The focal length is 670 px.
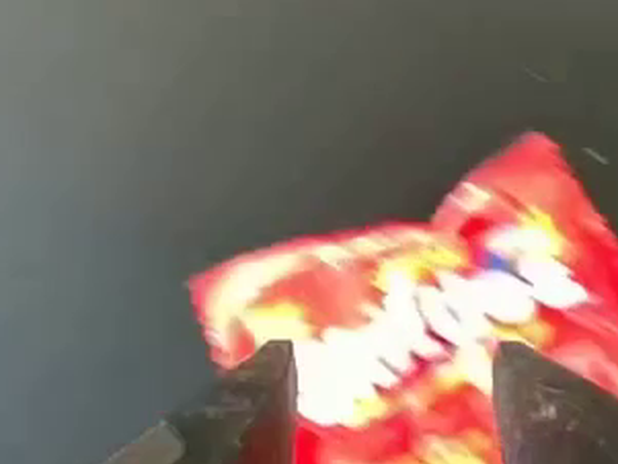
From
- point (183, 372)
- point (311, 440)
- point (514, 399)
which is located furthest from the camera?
point (183, 372)

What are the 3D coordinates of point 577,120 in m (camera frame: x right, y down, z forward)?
(0.051, -0.021, 0.125)

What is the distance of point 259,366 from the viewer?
0.092 meters

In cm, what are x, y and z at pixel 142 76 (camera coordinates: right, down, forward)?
(-3.2, -3.0, 13.3)

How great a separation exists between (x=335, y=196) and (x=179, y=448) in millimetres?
73

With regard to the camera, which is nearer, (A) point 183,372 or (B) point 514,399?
(B) point 514,399

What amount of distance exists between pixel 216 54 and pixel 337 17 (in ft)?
0.080

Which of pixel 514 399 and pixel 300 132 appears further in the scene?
pixel 300 132

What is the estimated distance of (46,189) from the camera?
139mm

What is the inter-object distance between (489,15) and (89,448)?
122mm

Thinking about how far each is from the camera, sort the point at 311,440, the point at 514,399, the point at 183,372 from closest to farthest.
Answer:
the point at 514,399 < the point at 311,440 < the point at 183,372

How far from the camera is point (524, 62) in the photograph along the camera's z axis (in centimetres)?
12.5

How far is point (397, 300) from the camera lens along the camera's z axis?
0.394ft

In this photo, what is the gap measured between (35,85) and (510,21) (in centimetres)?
9.3

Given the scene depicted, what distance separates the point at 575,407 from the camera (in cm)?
7.8

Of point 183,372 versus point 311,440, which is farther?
point 183,372

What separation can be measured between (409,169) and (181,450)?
0.078m

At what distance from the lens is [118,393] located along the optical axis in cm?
14.3

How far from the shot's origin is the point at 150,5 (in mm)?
131

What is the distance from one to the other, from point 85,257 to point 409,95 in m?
0.074

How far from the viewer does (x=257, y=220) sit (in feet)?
0.441

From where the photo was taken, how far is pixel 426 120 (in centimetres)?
12.8

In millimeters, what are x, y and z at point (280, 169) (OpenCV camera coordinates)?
(-5, -12, 133)
